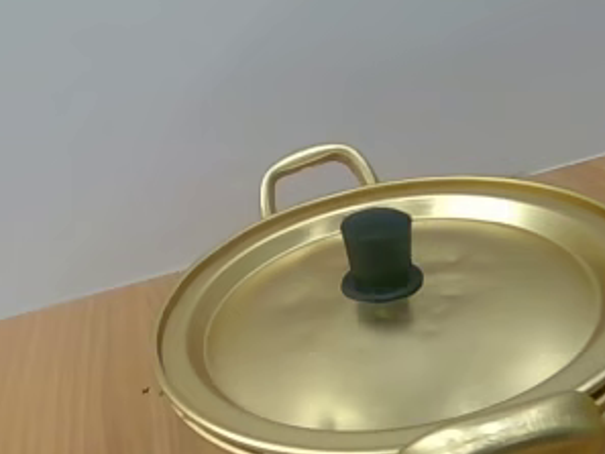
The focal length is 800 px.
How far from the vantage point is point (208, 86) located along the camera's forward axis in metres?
0.441

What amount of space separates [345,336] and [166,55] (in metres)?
0.230

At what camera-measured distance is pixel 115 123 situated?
0.439 metres

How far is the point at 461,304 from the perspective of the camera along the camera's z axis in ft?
0.861

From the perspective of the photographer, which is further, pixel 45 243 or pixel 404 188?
pixel 45 243

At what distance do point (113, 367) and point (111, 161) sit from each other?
0.120 m

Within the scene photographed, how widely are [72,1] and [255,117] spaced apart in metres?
0.116

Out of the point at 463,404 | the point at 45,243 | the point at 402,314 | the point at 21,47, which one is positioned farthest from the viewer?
the point at 45,243

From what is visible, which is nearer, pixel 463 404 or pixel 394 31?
pixel 463 404

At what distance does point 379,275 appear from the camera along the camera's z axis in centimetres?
26.8

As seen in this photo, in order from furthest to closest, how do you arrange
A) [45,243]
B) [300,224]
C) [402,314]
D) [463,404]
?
[45,243] → [300,224] → [402,314] → [463,404]

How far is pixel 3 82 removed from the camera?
1.366 ft

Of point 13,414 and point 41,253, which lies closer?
point 13,414

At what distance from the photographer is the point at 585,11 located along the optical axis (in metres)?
0.467

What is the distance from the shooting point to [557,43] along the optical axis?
472 millimetres

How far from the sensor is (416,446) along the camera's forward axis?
0.641ft

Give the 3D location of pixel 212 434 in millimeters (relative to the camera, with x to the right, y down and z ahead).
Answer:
(-27, 63, 236)

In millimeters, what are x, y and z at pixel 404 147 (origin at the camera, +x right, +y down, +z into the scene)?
(58, -45, 483)

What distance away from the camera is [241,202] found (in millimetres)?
478

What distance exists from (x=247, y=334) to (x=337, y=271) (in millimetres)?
42

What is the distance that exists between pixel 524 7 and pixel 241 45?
0.154 meters

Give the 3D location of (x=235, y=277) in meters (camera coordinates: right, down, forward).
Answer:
(-0.028, 0.021, 0.321)

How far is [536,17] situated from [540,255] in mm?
218
